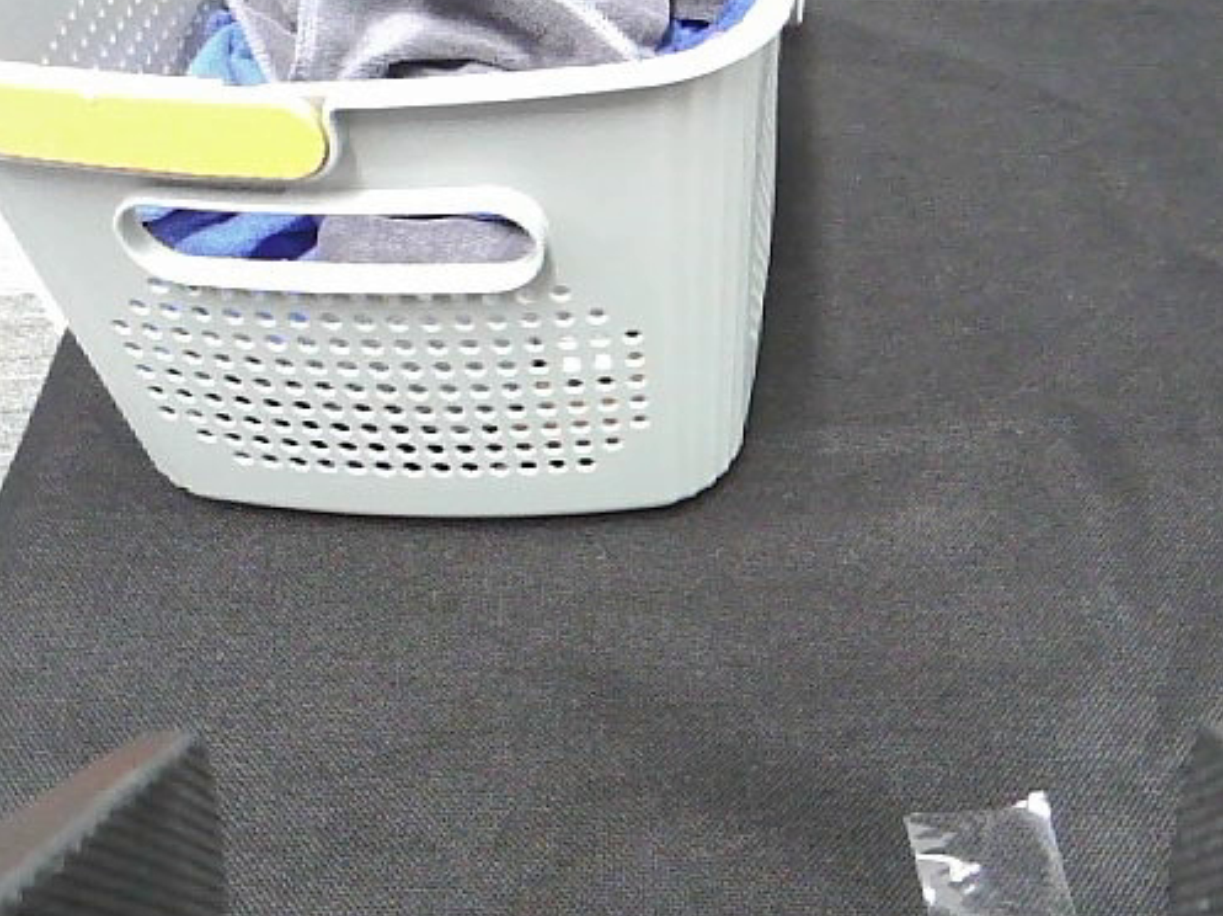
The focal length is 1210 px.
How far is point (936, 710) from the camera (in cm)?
40.0
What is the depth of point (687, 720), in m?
0.401
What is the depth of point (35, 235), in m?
0.354
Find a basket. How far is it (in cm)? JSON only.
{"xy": [431, 331], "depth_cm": 37.0}
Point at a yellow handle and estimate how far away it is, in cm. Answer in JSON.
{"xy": [129, 121], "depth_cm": 30.8}
